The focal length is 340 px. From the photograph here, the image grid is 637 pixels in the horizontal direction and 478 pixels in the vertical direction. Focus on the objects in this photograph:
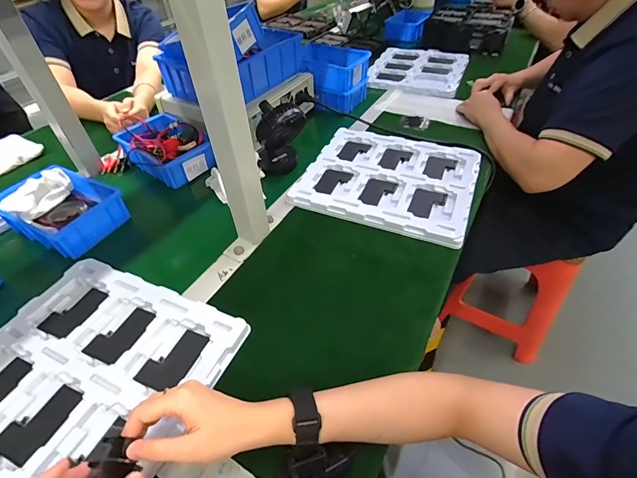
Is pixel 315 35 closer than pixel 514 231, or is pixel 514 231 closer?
pixel 514 231

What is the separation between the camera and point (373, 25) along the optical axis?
1.44 meters

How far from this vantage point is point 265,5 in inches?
64.11

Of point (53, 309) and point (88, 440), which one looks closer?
point (88, 440)

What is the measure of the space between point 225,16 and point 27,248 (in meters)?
0.57

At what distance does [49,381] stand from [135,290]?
14.1cm

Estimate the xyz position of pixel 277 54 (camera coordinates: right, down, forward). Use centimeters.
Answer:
(-9.4, -41.7, 77.2)

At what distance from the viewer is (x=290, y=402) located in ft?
1.09

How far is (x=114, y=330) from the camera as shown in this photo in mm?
465

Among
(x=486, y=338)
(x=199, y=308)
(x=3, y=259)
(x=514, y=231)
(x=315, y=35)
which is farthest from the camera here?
(x=315, y=35)

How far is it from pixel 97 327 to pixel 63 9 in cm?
100.3

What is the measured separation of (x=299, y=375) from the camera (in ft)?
1.40

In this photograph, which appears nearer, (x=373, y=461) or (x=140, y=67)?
(x=373, y=461)

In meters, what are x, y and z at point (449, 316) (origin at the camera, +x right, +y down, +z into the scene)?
(0.471, 0.280, 1.232)

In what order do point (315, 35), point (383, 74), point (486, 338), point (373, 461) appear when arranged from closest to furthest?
point (373, 461) → point (383, 74) → point (486, 338) → point (315, 35)

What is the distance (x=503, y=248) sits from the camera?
2.621ft

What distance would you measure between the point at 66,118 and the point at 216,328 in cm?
53.9

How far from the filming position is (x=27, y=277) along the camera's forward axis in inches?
23.74

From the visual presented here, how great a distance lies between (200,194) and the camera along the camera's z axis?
0.73 meters

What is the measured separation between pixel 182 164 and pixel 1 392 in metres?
0.45

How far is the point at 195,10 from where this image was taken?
1.101 feet

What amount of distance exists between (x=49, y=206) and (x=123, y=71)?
2.168 feet

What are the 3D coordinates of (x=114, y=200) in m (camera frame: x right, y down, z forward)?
(-0.356, -0.066, 0.596)
